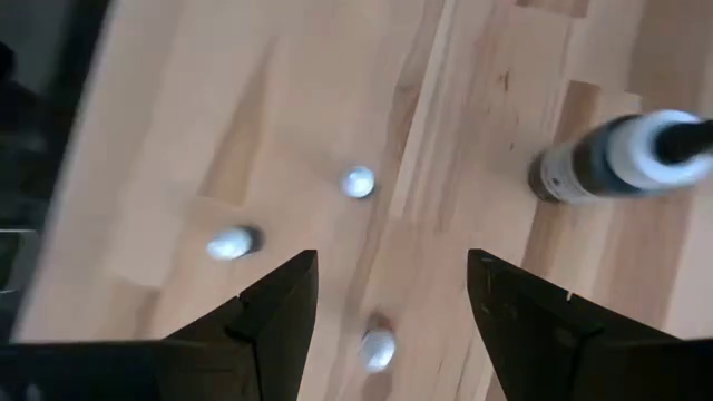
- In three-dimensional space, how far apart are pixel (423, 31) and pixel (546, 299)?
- 8.2 inches
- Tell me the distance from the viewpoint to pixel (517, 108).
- 8.9 inches
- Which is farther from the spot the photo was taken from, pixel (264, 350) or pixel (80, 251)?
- pixel (80, 251)
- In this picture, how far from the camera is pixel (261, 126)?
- 9.5 inches
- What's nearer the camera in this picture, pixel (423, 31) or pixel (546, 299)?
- pixel (546, 299)
